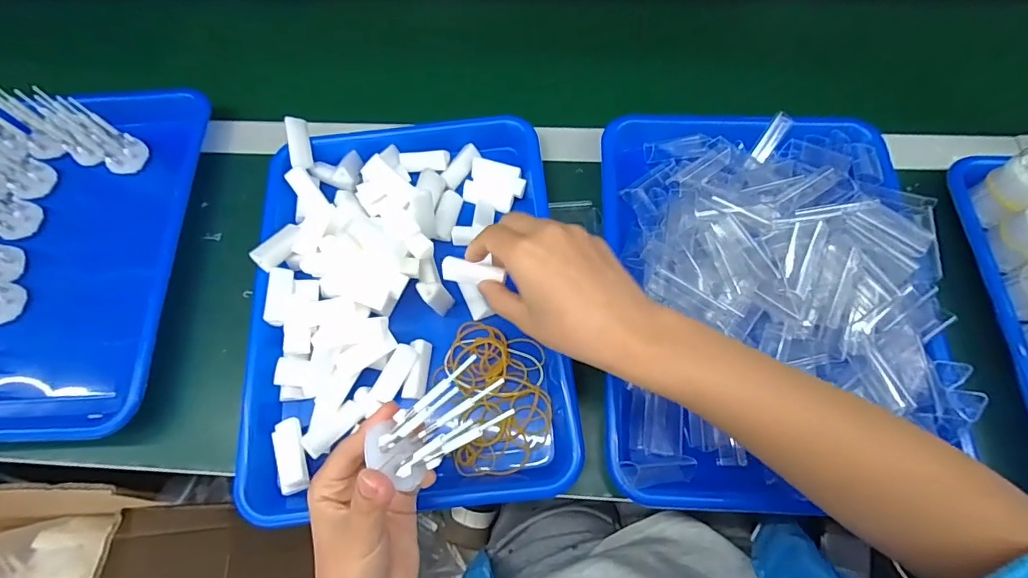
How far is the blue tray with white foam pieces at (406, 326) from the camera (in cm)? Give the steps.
Edge pixels: (434, 122), (434, 510)
Physical size: about 32.2 cm
Apparent size = 510 - 122 = 388 px
Focal length: about 480 px
Distance from the camera = focal length * physical size / apparent size = 480 * 32.2 / 388 = 39.8 cm
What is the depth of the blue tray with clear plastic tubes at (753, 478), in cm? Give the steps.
Edge pixels: (768, 117), (768, 512)
Physical size: about 30.8 cm
Apparent size = 512 - 117 = 395 px
Distance from the camera = focal length * physical size / apparent size = 480 * 30.8 / 395 = 37.4 cm
